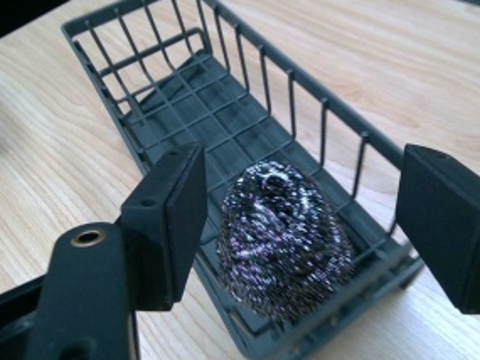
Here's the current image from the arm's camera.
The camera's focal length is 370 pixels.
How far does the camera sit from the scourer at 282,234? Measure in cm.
13.3 centimetres
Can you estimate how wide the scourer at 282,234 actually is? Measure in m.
0.050 metres
